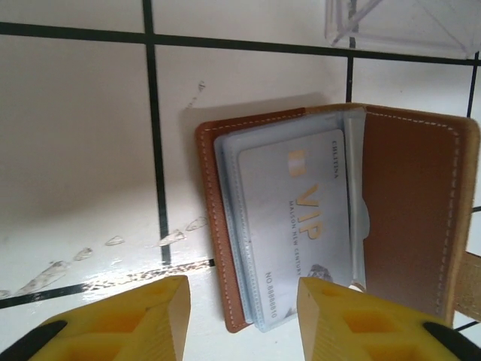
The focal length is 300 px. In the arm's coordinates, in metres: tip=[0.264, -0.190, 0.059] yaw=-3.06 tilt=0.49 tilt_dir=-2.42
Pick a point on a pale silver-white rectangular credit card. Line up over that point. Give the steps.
Pale silver-white rectangular credit card: at (297, 218)
Where the gripper would land: (199, 237)
Error right in the picture ~ 0.045 m
Error up in the picture ~ 0.008 m
Picture right, in the arm's axes = (cos(yaw), sin(yaw)) = (cos(-3.06), sin(-3.06)) = (-0.997, -0.082)
Picture up, in the arm's axes = (-sin(yaw), cos(yaw)) = (0.082, -0.997)
Move = error right * picture right + error up * picture up = 0.045 * (-0.997, -0.082) + 0.008 * (0.082, -0.997) = (-0.044, -0.012) m
Goal = tip + move = (0.264, -0.190) + (-0.044, -0.012) = (0.220, -0.202) m
Length of the move = sqrt((-0.044)**2 + (-0.012)**2) = 0.046 m
Lined up before moving (within 0.02 m)? 0.046 >= 0.02, so no
